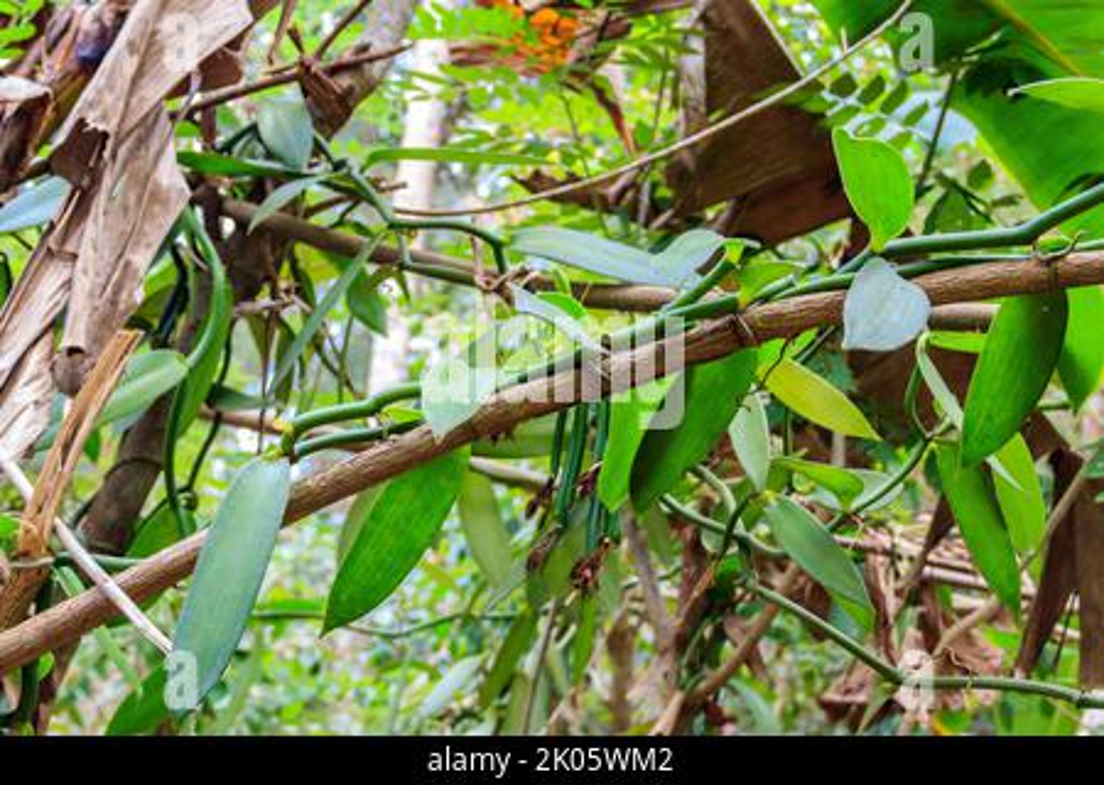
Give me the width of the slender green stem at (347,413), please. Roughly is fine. 1cm
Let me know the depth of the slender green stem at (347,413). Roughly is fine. 123cm
